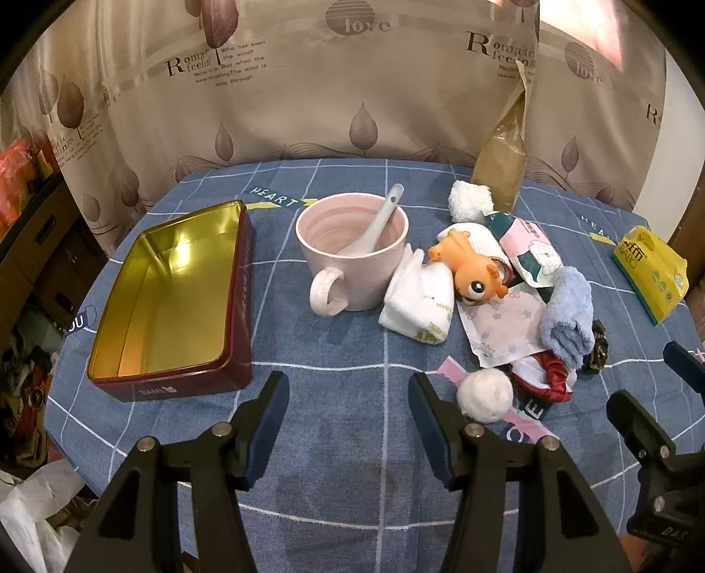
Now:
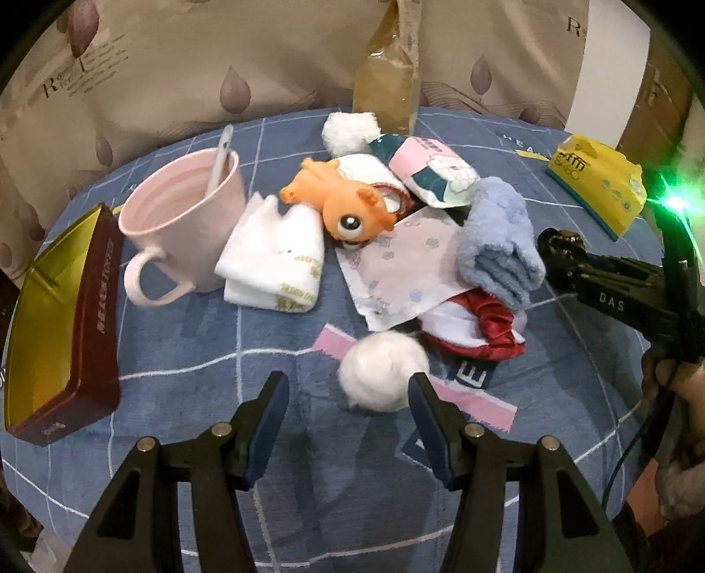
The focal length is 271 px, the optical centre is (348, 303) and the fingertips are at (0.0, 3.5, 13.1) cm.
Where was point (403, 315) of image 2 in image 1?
[502, 360]
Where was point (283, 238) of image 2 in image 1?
[427, 286]
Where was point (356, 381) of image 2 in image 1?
[471, 398]
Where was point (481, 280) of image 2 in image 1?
[553, 345]
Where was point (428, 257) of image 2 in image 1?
[523, 323]
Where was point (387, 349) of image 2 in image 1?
[493, 380]
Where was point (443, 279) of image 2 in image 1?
[529, 340]
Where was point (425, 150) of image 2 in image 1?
[528, 234]
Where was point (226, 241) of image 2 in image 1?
[390, 279]
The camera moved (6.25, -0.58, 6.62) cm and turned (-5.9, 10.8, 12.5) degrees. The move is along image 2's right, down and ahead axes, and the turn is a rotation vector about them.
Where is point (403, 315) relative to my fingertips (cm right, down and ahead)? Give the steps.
Same point in image 1: (502, 360)
Lens distortion: too large to triangulate
Estimated depth ≈ 15.1 cm
Right of the camera = (x − centre x) × depth ÷ focal length = (403 − 348) × 15.1 ÷ 271 = 3.1 cm
Down from the camera = (y − centre y) × depth ÷ focal length = (315 − 303) × 15.1 ÷ 271 = 0.7 cm
Offset = (right, down, depth) − fingertips = (3.1, 0.7, 15.1) − (0.0, 3.5, 13.1) = (3.1, -2.8, 2.0) cm
Between the fingers? no
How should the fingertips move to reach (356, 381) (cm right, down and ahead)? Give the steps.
Same point in image 1: (471, 398)
Lens distortion: too large to triangulate
Estimated depth ≈ 12.6 cm
Right of the camera = (x − centre x) × depth ÷ focal length = (356 − 348) × 12.6 ÷ 271 = 0.4 cm
Down from the camera = (y − centre y) × depth ÷ focal length = (381 − 303) × 12.6 ÷ 271 = 3.6 cm
Offset = (right, down, depth) − fingertips = (0.4, 3.6, 12.6) − (0.0, 3.5, 13.1) = (0.4, 0.1, -0.5) cm
Between the fingers? yes
